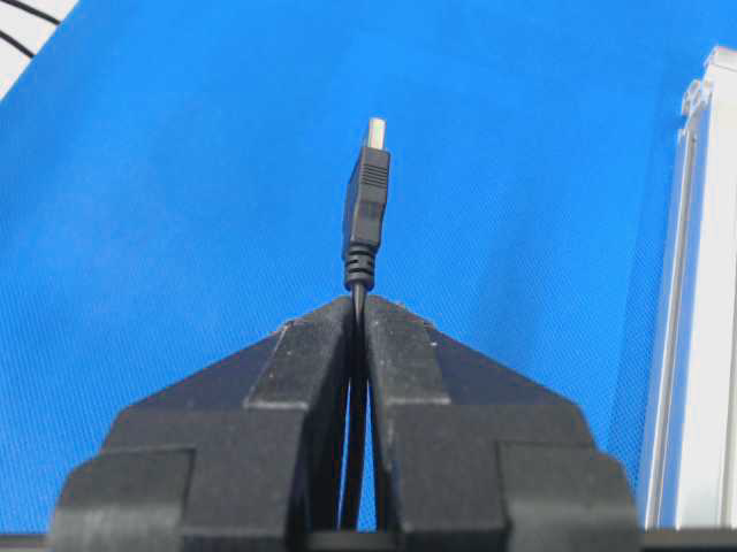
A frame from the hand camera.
The real-world distance between the surface at (504, 175) and the surface at (97, 20) is approximately 17.5 centimetres.
The 3D distance between the surface at (143, 469) and the surface at (334, 269) comes to 18.0 centimetres.
Relative to the camera, the surface at (334, 269) sits at a depth of 24.8 centimetres.
Relative to the camera, the surface at (504, 175) sits at a depth of 27.3 centimetres.
The surface at (97, 20) is at a depth of 30.2 centimetres.
The offset in depth of the surface at (461, 246) relative to the surface at (143, 469) is 18.6 centimetres.
In camera coordinates, the surface at (168, 242) has a depth of 25.0 centimetres.
